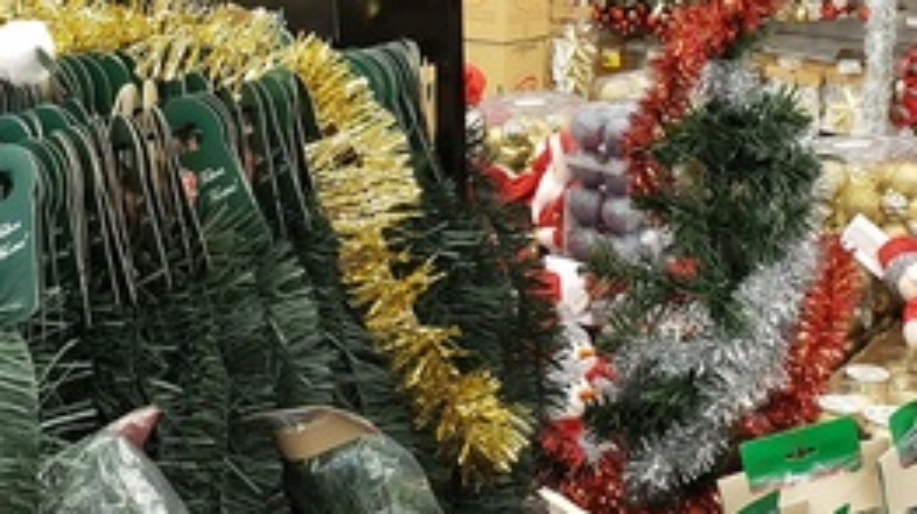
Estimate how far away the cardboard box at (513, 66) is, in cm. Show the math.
Edge pixels: (465, 63), (551, 57)
True size ~ 35.1 cm
Size in pixels = sqrt((551 - 465)**2 + (63 - 57)**2) = 86 px
Focal length ~ 1630 px
Distance from the camera = focal length * true size / size in pixels = 1630 * 35.1 / 86 = 665.3 cm
